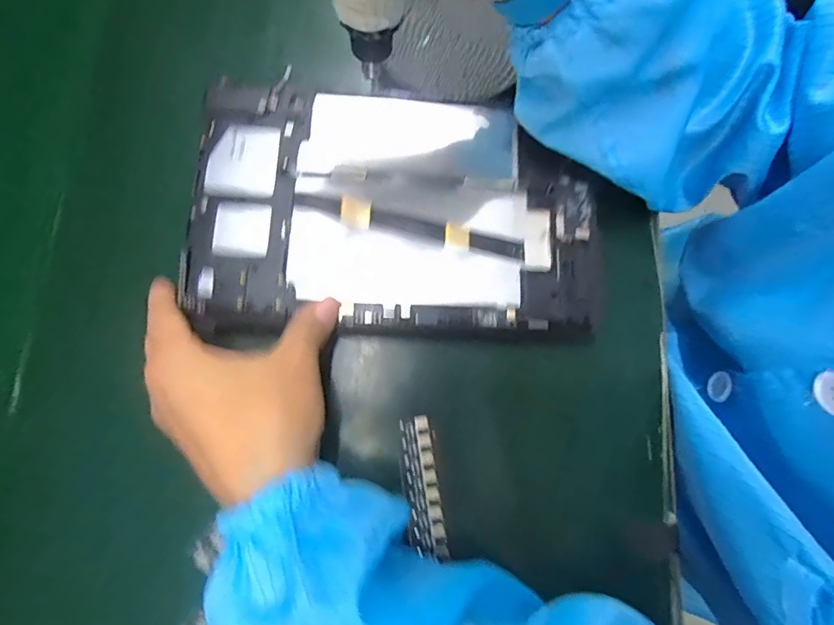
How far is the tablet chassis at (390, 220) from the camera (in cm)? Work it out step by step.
Opposite edges: (192, 203), (595, 213)
Physical size ~ 24.5 cm
Apparent size = sqrt((595 - 192)**2 + (213 - 203)**2) = 403 px
Focal length ~ 460 px
Depth = focal length * physical size / apparent size = 460 * 24.5 / 403 = 28.0 cm
